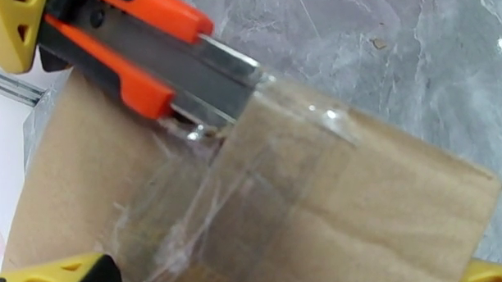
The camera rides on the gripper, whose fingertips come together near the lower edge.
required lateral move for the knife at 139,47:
left
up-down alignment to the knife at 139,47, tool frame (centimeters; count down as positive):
-5.9
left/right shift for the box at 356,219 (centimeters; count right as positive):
1.5
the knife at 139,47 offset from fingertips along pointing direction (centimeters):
2.7
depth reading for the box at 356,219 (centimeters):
6.4
